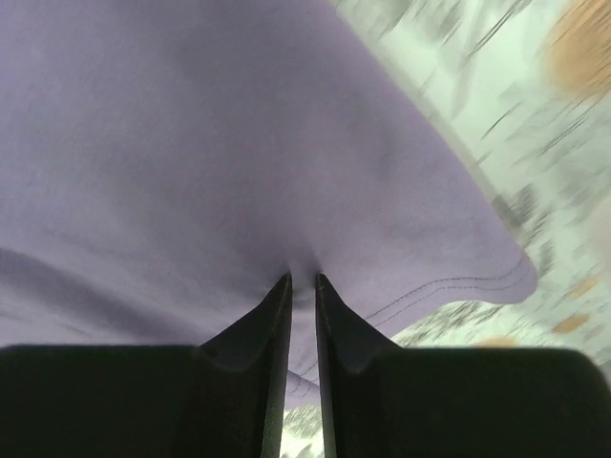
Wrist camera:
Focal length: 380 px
Taking depth into account, the surface at column 563, row 199 and the surface at column 404, row 69 are 3.7 in apart.
Of the surface at column 305, row 213 and the surface at column 202, row 320, the more distant from the viewpoint is the surface at column 202, row 320.
The image puts the surface at column 563, row 199 at a depth of 5.9 in.
In camera coordinates, the surface at column 585, row 434 has a depth of 1.2 in.
The Euclidean distance from the surface at column 202, row 320 to the surface at column 305, row 213 measures 2.7 in.
